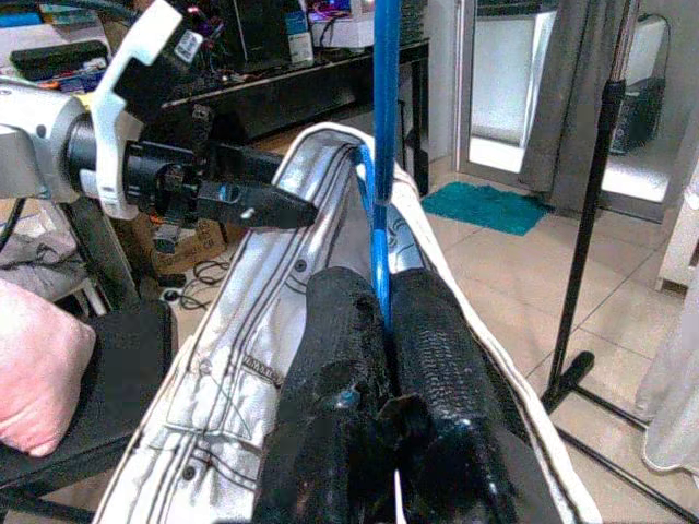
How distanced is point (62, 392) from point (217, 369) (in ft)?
2.26

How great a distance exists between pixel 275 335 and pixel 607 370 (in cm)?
114.0

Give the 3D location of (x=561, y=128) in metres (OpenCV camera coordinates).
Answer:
(0.739, -0.445, 1.519)

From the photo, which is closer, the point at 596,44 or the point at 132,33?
the point at 132,33

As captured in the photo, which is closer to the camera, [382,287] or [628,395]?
[382,287]

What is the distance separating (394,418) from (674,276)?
1.51 m

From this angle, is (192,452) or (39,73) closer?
(192,452)

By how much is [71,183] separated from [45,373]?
60.2 cm

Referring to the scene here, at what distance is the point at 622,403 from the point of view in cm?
101.9

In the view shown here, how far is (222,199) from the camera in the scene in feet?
0.75

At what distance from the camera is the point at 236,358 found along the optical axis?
0.20m

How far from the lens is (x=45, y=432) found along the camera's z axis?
0.67 meters

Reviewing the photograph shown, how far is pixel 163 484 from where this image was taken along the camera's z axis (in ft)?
0.56

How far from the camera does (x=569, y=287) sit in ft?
2.85

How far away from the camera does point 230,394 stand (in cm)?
19.5

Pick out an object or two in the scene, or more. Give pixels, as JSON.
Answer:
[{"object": "bar", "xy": [384, 108]}]

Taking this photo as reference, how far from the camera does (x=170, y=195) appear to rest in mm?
246

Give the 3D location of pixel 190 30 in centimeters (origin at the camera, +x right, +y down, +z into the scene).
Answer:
(-7.8, -11.2, 21.7)
